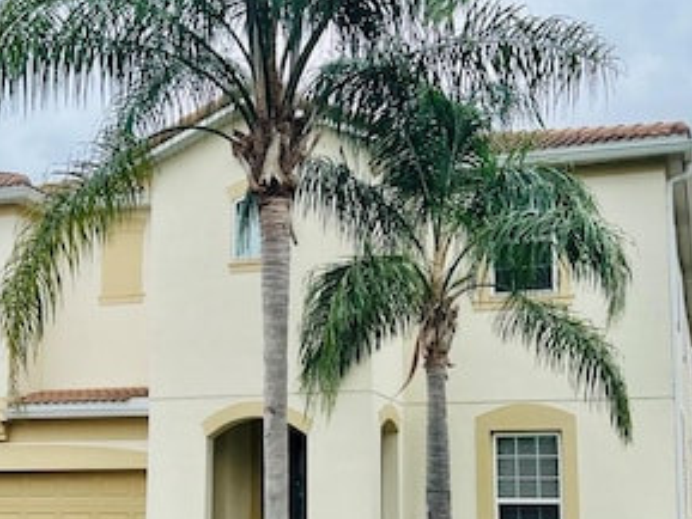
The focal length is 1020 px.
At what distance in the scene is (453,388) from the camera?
14.6 meters

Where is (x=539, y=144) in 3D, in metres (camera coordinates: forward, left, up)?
(14.54, -2.66, 1.56)

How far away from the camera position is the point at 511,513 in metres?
14.2

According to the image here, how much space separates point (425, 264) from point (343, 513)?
3503 mm

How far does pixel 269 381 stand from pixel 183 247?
4748 mm

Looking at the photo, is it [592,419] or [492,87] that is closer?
[492,87]

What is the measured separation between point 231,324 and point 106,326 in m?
3.26

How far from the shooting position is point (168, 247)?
586 inches

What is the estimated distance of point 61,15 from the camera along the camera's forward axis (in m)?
10.5

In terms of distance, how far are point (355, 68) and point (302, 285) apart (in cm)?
388

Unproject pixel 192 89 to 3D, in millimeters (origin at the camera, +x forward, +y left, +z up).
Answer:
(11526, 1715, 1878)

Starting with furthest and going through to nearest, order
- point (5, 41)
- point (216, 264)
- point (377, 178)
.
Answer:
point (216, 264) → point (377, 178) → point (5, 41)

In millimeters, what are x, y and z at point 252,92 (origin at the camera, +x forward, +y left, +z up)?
(11177, 1015, 1787)

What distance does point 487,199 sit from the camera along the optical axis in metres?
11.2

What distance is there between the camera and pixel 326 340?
1107 cm

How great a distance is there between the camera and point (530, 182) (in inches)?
435

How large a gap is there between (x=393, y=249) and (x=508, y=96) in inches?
83.0

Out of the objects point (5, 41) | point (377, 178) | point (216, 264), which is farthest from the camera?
point (216, 264)

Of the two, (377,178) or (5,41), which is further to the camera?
(377,178)

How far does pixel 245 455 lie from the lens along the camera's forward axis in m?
15.6

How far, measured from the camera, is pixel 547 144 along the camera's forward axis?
1455 centimetres

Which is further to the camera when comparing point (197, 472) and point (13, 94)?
point (197, 472)

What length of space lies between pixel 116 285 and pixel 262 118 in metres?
6.67
